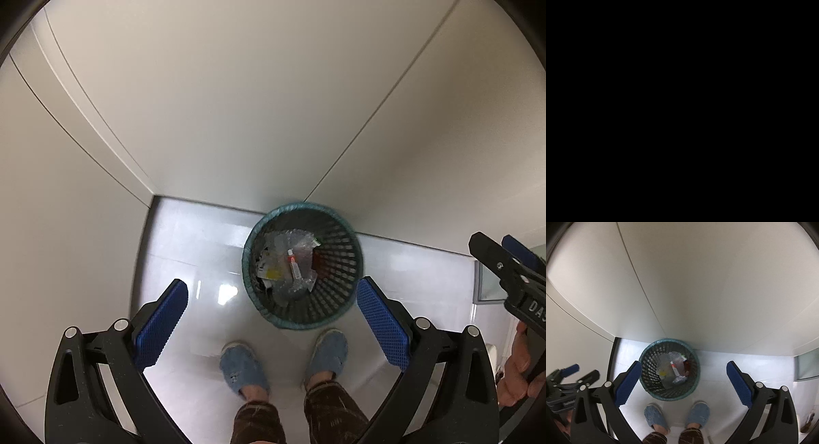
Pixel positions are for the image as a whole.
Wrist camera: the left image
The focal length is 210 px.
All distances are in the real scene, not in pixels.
point-to-point distance pixel (143, 256)–pixel (340, 322) - 73cm
pixel (372, 308) range from camera - 9cm
front-most of pixel (143, 256), pixel (342, 119) - pixel (342, 119)
closer to camera (pixel (231, 298) vs pixel (428, 183)) - pixel (428, 183)
camera range to pixel (340, 322) - 66cm
pixel (440, 187) to pixel (428, 183) dist - 3cm
sensor-to-pixel (440, 187) distance - 27cm
pixel (372, 308) → pixel (231, 298) length - 61cm
